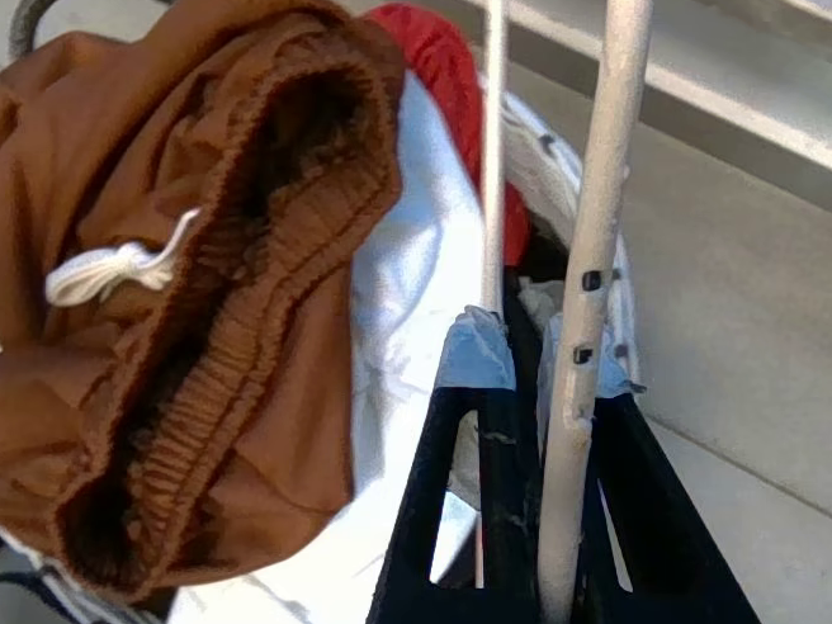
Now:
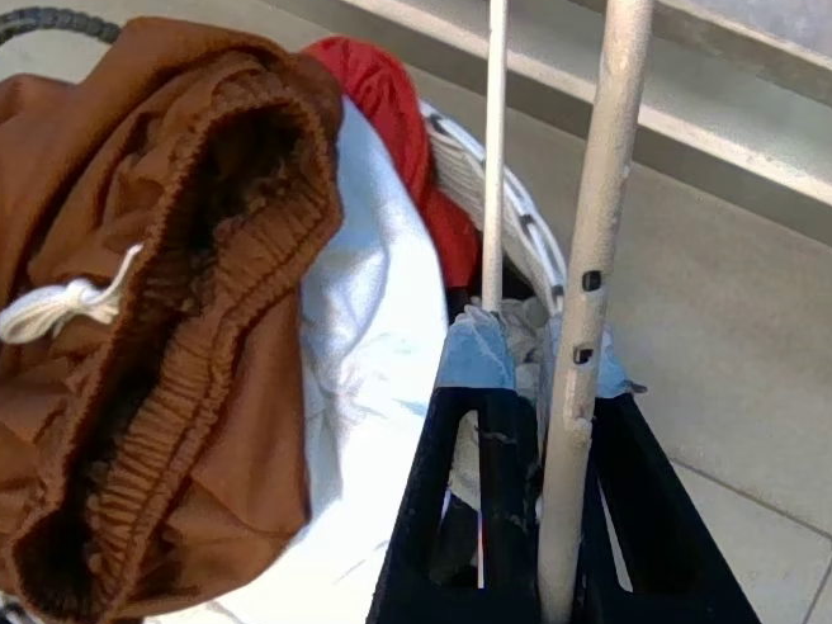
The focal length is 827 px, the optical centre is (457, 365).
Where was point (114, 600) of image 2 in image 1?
[153, 569]
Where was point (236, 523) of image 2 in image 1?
[278, 497]
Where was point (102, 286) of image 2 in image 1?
[154, 250]
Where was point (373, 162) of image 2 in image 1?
[430, 135]
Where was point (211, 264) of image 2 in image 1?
[265, 233]
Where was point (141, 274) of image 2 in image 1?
[196, 240]
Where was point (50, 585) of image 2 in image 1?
[90, 551]
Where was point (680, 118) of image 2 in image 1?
[738, 101]
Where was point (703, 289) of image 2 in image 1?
[752, 279]
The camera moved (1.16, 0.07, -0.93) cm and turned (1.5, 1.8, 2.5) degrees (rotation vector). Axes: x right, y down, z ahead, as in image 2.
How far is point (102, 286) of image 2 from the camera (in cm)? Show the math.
Same point in image 1: (154, 250)
Lens distortion: small
With the camera's turn undone = (154, 250) rotated by (-1.5, -1.8, -2.5) degrees = (121, 285)
Shift in x = 121 − 102 = 19 px
Pixels from centre = 121 − 457 = -336 px
Depth = (focal length × move right − pixels from centre × move ahead) ÷ shift = (827 × 1.16 − (-336) × (-0.93)) ÷ 19 = (959.32 − 312.48) ÷ 19 = 646.84 ÷ 19 = 34.0 cm
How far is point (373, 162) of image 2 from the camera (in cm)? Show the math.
Same point in image 1: (430, 135)
Lens distortion: small
With the camera's turn undone = (430, 135) rotated by (-1.5, -1.8, -2.5) degrees = (395, 160)
Shift in x = 395 − 373 = 22 px
Pixels from centre = 395 − 457 = -62 px
Depth = (focal length × move right − pixels from centre × move ahead) ÷ shift = (827 × 1.16 − (-62) × (-0.93)) ÷ 22 = (959.32 − 57.66) ÷ 22 = 901.66 ÷ 22 = 41.0 cm
